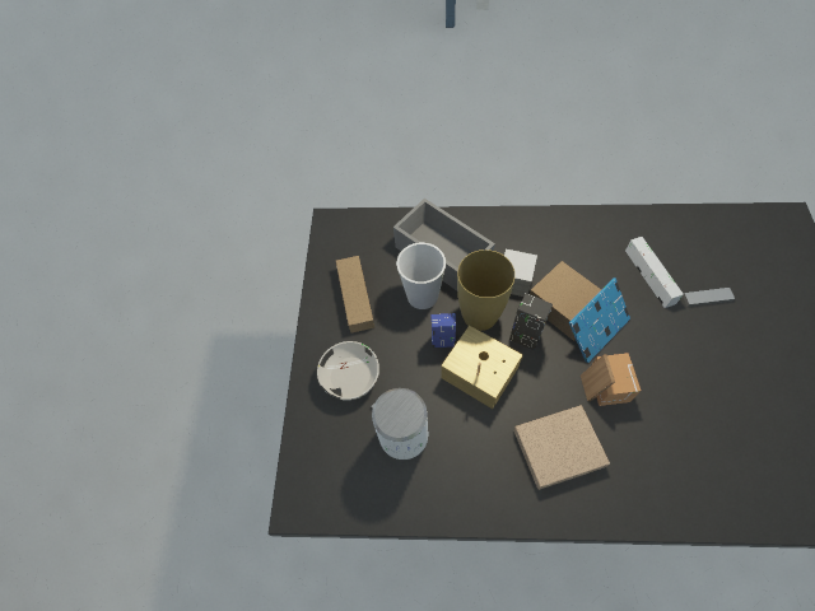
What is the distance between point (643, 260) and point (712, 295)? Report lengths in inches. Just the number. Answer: 5
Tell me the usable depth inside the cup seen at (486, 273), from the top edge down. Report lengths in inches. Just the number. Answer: 5
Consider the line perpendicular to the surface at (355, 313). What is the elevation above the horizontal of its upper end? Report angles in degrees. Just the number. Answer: 90
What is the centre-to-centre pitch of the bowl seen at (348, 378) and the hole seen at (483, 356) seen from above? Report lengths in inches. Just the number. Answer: 8
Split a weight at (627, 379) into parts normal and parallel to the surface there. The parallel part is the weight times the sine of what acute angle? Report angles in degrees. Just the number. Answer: 0
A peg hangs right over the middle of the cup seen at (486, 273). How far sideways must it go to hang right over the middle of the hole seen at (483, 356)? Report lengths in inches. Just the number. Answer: 4
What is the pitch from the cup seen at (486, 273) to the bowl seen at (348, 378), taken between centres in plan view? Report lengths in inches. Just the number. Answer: 9
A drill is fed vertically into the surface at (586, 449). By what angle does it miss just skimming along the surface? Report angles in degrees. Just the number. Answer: 90
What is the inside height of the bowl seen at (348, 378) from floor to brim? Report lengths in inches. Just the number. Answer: 1
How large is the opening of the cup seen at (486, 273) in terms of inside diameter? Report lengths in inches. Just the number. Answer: 3
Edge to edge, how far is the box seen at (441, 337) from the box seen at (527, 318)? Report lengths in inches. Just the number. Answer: 4
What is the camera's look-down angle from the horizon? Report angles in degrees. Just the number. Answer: 61
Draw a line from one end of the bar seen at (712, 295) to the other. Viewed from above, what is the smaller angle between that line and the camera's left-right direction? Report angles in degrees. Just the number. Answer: 6
